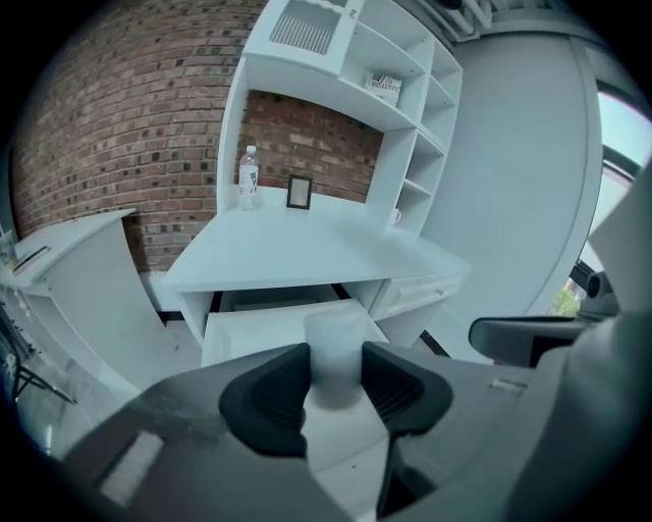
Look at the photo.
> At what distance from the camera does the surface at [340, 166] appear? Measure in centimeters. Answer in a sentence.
Relative to the camera, the surface at [340, 166] sits at a depth of 75.1 cm.
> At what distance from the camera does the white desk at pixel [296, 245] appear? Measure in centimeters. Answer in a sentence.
Relative to the camera, the white desk at pixel [296, 245] sits at a depth of 33.1 cm.
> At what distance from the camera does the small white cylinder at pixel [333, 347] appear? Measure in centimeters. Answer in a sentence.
Relative to the camera, the small white cylinder at pixel [333, 347] sits at a depth of 9.3 cm.
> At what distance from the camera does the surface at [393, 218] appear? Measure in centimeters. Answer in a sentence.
Relative to the camera, the surface at [393, 218] sits at a depth of 76.6 cm.
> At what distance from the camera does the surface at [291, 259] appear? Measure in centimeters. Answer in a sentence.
Relative to the camera, the surface at [291, 259] sits at a depth of 27.1 cm.
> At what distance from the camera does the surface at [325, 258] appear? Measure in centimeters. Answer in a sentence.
Relative to the camera, the surface at [325, 258] sits at a depth of 30.4 cm.
